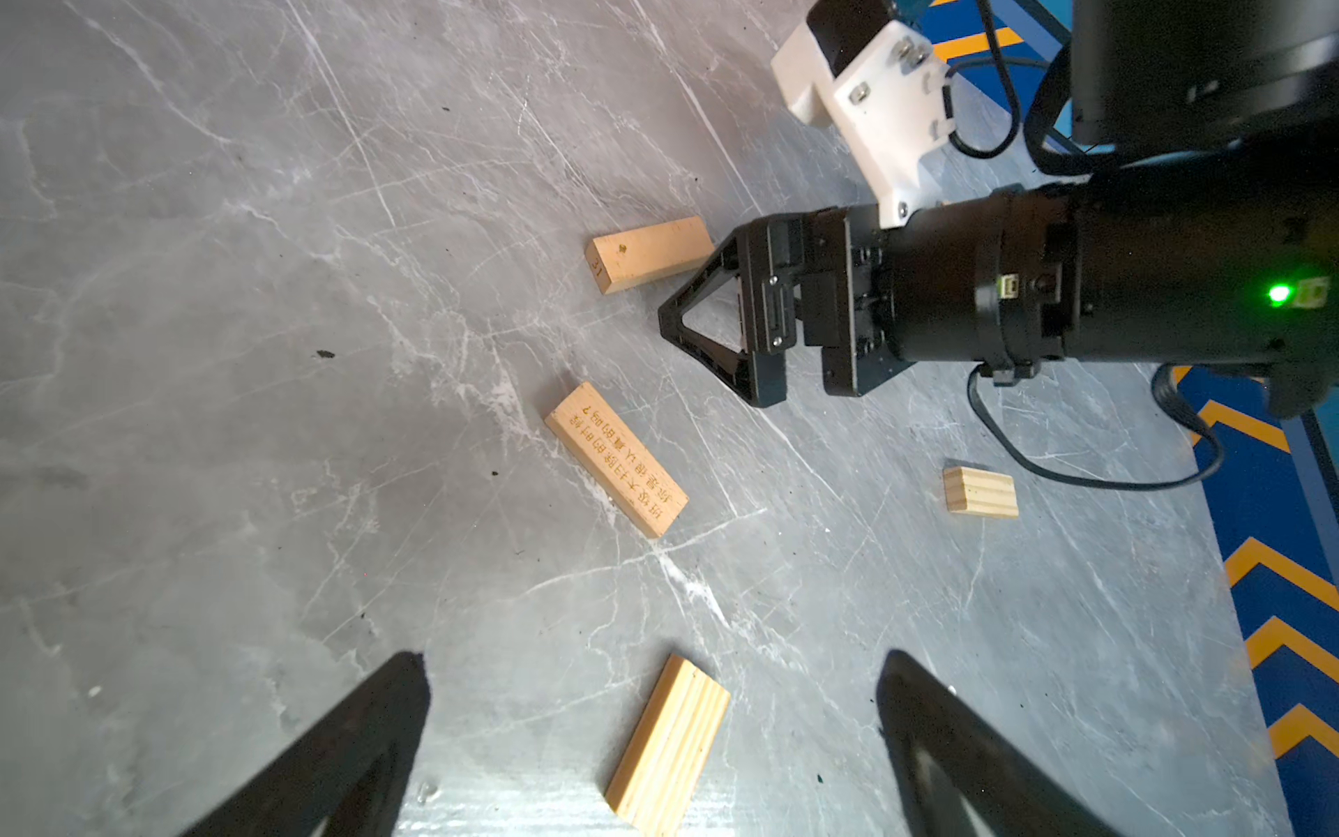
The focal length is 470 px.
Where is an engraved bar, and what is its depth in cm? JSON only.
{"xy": [616, 461], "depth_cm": 22.2}
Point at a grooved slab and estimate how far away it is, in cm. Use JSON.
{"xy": [670, 745], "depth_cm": 20.0}
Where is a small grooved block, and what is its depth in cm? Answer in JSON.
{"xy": [979, 493], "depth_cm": 33.3}
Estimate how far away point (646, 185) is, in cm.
29.0
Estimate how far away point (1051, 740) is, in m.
0.323
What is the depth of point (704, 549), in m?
0.247
